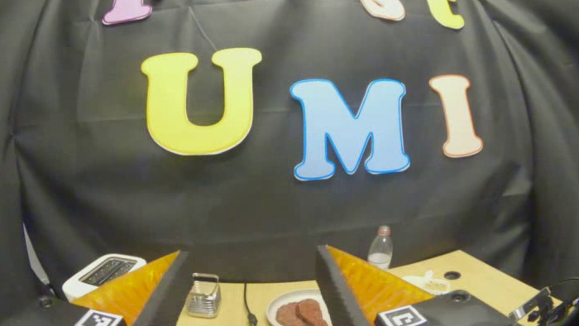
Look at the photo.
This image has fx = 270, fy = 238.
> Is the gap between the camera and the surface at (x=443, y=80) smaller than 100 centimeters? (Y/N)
Y
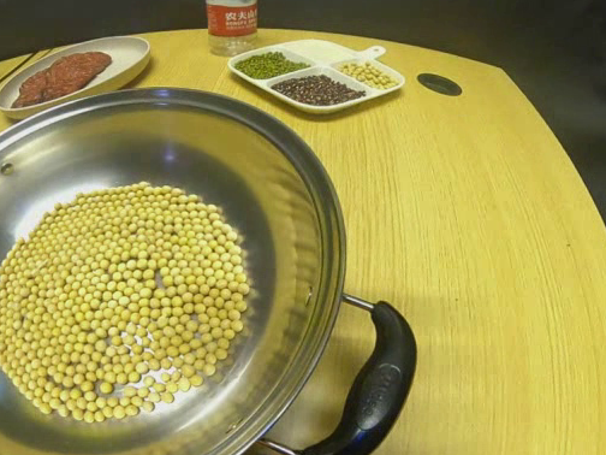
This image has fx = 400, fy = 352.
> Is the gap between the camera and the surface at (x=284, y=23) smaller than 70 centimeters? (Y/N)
Y
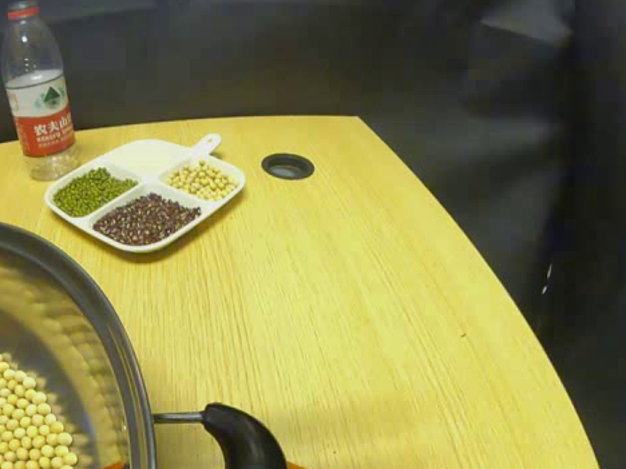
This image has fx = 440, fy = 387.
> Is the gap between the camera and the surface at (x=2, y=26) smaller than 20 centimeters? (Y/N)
N
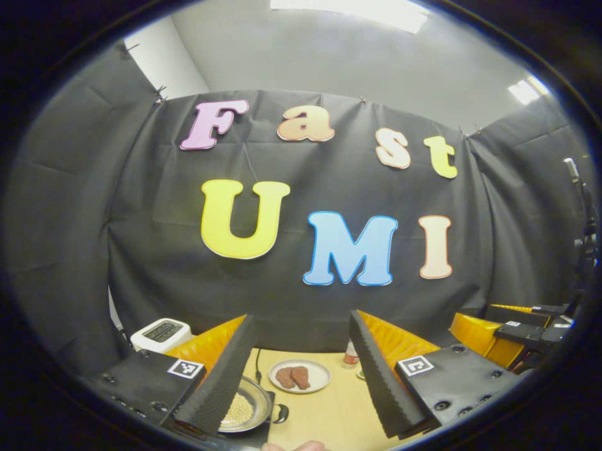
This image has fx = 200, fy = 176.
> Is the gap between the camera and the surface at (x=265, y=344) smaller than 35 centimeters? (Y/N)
N
